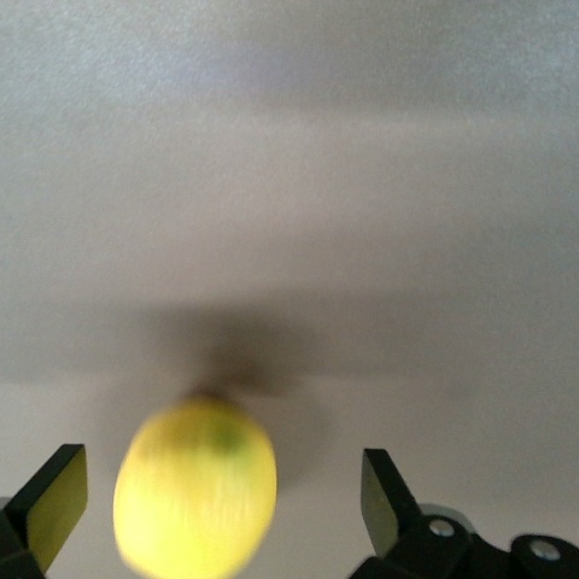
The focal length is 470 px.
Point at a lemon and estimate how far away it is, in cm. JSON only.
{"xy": [197, 490], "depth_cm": 15.7}
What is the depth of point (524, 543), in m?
0.099
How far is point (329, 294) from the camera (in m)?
0.180
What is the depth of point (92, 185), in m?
0.168
